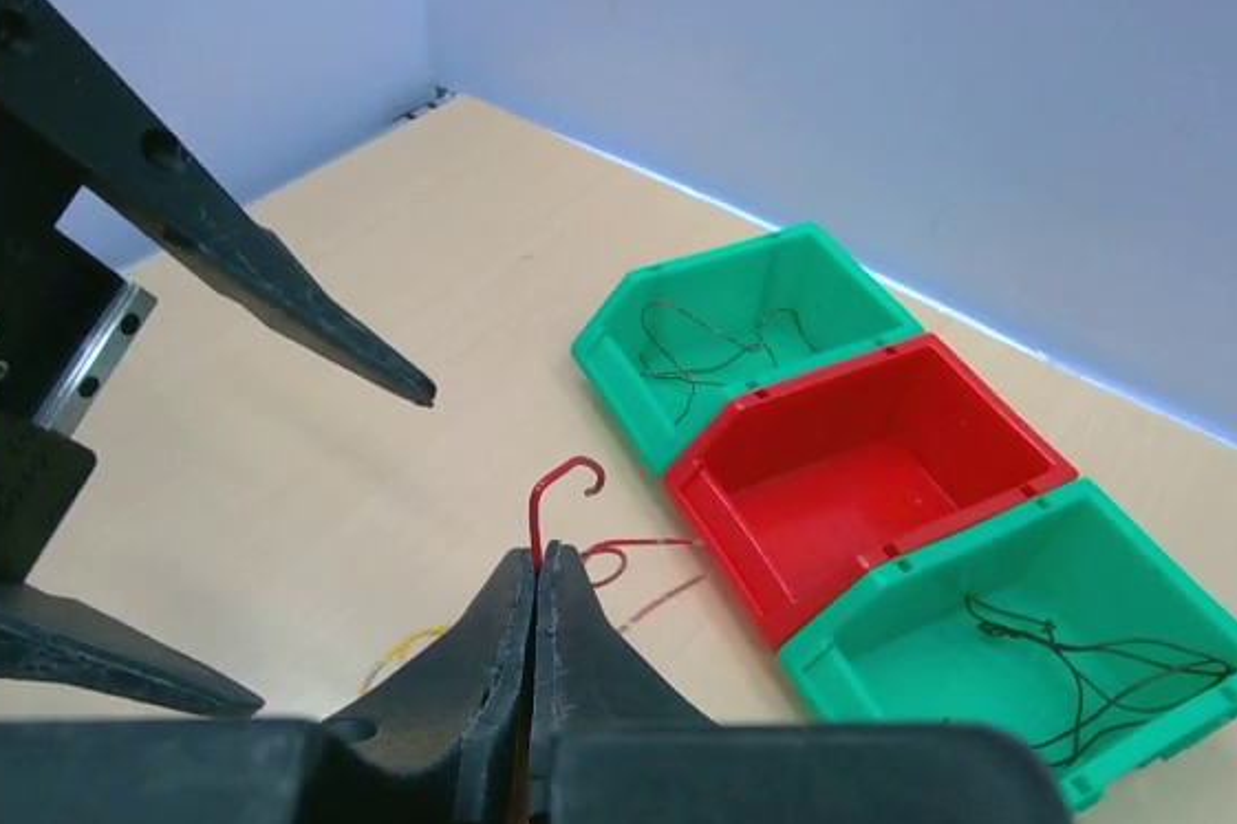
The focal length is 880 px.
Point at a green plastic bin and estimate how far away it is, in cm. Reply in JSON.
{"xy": [900, 648], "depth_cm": 45.8}
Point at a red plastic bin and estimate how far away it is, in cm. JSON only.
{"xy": [850, 465], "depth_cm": 54.1}
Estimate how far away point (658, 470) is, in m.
0.50
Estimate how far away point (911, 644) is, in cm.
46.0
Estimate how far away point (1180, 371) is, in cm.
57.2
